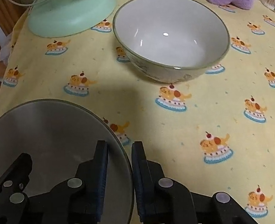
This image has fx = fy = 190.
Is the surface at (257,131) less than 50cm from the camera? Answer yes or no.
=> yes
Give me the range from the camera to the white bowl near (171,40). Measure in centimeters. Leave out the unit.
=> 22.4
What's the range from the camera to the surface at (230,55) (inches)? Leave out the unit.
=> 9.8
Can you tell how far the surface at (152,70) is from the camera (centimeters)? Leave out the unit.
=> 16.6
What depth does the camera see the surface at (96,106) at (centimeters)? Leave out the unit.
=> 21.0
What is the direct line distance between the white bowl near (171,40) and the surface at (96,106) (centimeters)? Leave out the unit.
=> 12.6
